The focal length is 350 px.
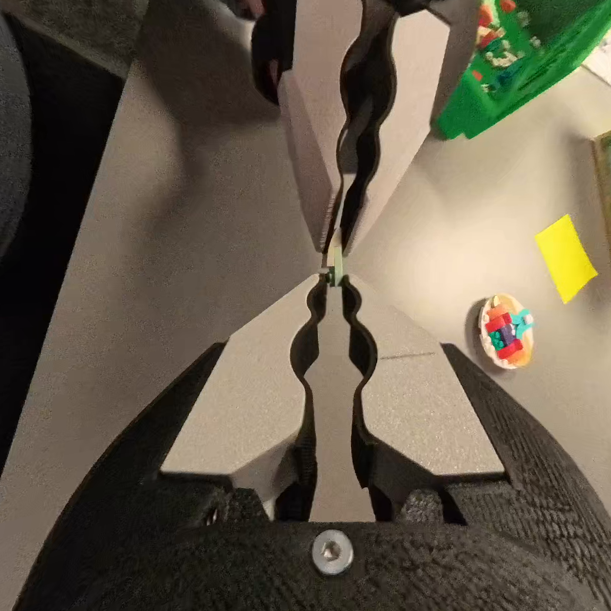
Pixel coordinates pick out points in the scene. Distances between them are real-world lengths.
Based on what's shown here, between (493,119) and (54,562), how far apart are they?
31.9 centimetres

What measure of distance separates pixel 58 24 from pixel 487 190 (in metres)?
1.092

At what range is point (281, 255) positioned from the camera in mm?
222

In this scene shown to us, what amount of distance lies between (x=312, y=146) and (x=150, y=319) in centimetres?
11.9

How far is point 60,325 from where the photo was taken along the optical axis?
0.172m

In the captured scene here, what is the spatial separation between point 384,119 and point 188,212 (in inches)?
4.73

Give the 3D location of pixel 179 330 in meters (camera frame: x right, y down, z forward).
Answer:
(-0.065, 0.013, 0.191)

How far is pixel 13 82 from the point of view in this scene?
0.197 metres

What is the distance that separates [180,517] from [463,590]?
4.4cm

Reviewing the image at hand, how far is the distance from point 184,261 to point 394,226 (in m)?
0.154

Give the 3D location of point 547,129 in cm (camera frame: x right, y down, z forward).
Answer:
(28.1, -20.3, 38.4)

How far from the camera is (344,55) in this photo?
0.130 metres

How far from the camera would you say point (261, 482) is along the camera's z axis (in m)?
0.068

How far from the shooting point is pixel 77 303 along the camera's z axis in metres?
0.176

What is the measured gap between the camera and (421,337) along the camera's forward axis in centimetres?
9.6

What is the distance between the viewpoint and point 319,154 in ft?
0.427

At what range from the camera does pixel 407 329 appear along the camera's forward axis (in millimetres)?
100

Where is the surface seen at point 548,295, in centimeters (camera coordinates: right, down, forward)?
(24.4, -1.0, 33.1)
